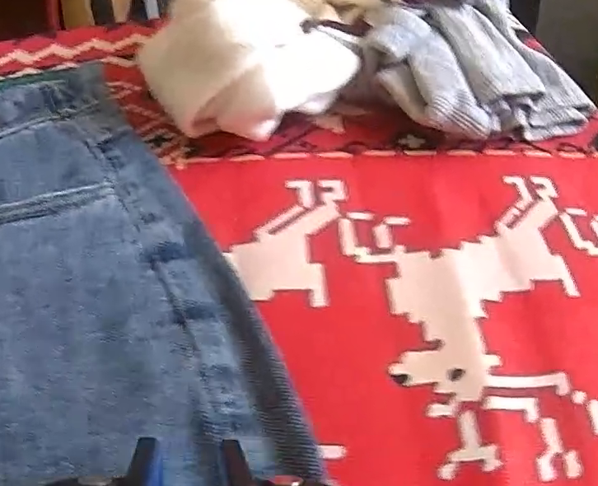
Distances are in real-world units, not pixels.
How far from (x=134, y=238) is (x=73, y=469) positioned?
113mm

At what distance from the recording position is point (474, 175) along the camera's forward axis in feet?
1.027

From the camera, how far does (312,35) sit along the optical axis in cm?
31.7

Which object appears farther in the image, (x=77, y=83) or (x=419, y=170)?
(x=77, y=83)

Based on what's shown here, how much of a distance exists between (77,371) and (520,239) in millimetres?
205

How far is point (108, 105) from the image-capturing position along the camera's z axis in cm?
34.9

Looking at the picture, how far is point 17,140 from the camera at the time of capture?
323 mm

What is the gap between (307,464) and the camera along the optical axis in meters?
0.187

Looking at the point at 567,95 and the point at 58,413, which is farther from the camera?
the point at 567,95

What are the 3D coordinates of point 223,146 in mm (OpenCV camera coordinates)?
(-41, -54, 333)

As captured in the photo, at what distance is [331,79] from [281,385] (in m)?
0.176

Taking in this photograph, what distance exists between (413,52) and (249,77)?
0.099 metres

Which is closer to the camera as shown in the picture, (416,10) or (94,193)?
(94,193)

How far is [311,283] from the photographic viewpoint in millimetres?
256

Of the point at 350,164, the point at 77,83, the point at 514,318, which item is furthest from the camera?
the point at 77,83

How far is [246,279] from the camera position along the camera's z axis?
0.258m

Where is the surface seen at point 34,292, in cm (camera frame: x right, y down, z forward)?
(-11.0, 2.0, 23.9)

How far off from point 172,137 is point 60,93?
0.281 feet

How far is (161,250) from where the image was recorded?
260mm

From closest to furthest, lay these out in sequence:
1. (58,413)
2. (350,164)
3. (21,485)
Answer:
(21,485) → (58,413) → (350,164)

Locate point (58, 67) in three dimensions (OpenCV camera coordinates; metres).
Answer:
(-0.175, -0.136, 0.421)

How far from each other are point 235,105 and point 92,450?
0.184 m

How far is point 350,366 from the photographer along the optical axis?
0.226m
